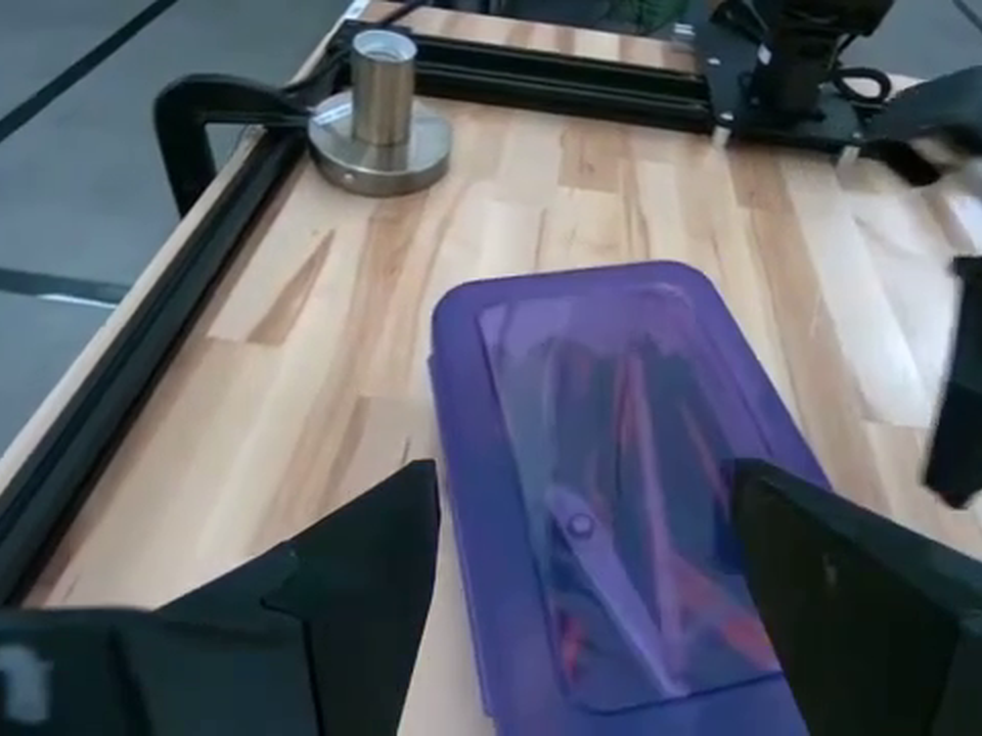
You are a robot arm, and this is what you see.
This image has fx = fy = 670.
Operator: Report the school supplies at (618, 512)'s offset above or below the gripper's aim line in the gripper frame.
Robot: Shift 70 mm down.
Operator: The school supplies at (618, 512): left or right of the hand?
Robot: Looks like right.
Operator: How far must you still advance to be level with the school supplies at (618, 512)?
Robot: Around 107 mm forward.
